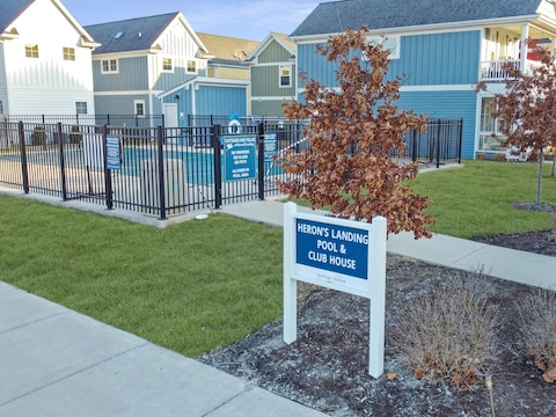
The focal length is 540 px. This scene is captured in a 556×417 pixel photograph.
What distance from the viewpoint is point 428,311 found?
4103 mm

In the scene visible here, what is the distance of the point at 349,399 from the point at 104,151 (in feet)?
24.5

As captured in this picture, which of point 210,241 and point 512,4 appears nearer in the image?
point 210,241

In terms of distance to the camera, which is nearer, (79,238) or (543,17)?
(79,238)

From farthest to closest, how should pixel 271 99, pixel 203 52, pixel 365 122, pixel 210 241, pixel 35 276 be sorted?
pixel 203 52, pixel 271 99, pixel 210 241, pixel 35 276, pixel 365 122

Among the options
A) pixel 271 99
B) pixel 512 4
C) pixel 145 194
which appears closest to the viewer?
pixel 145 194

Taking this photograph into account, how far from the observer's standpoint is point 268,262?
7040 millimetres

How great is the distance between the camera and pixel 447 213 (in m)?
9.75

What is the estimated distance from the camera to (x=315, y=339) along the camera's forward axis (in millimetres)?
4730

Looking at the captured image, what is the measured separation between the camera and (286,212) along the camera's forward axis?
4.45m

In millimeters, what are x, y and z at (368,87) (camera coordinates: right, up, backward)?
(852, 1134, -4993)

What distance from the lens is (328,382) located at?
13.2 feet

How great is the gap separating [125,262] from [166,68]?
30414 millimetres

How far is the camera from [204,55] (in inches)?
1497

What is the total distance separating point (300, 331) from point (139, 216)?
544 centimetres

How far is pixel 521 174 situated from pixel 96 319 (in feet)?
45.6

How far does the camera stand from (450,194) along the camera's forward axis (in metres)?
11.9

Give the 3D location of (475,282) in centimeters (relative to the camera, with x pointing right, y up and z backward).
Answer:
(197, -73, -524)

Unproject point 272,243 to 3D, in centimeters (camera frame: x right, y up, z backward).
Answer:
(-7, -52, -789)

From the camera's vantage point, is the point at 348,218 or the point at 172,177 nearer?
the point at 348,218

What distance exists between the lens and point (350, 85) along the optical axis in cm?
502

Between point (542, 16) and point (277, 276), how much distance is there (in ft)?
62.2

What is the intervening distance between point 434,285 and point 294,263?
7.08 ft
